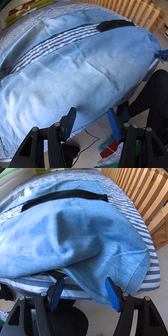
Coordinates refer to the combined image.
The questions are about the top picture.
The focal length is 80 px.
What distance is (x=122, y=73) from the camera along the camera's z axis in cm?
17.7

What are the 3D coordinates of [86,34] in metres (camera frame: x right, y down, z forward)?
(0.007, -0.187, 0.264)

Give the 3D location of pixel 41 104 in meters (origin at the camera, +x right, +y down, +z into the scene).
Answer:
(-0.097, 0.044, 0.156)

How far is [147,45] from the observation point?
0.209m

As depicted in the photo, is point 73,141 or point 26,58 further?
point 73,141

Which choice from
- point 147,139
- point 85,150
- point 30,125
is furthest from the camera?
point 85,150

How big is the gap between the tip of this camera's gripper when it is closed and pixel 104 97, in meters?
0.046

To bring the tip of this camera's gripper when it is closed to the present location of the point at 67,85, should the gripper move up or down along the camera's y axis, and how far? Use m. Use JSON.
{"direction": "up", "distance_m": 0.038}

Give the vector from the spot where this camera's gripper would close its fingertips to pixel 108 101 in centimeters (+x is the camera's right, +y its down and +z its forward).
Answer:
(3.9, -0.3, 3.1)

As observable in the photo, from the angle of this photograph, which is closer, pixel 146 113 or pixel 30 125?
pixel 30 125

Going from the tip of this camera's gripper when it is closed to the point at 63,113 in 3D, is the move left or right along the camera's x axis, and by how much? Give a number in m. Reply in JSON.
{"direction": "left", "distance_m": 0.054}

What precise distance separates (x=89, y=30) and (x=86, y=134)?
699mm

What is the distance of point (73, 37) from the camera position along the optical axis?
0.257 meters

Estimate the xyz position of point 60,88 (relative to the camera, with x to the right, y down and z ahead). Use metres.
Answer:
(-0.050, 0.010, 0.164)

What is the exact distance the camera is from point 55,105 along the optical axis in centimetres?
15.3

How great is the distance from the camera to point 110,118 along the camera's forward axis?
0.094 metres

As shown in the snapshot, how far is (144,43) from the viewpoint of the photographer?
8.34 inches

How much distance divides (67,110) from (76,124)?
34 millimetres

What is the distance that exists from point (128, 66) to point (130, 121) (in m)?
0.622

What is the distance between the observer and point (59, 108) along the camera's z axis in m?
0.151

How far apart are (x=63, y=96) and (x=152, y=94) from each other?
0.389 meters

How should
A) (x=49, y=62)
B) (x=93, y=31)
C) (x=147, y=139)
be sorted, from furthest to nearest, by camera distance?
1. (x=93, y=31)
2. (x=49, y=62)
3. (x=147, y=139)

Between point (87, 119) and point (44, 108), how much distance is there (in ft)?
0.313

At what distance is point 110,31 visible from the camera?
0.231 metres

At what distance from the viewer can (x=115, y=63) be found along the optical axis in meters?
0.189

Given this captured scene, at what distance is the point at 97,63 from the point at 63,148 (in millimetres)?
646
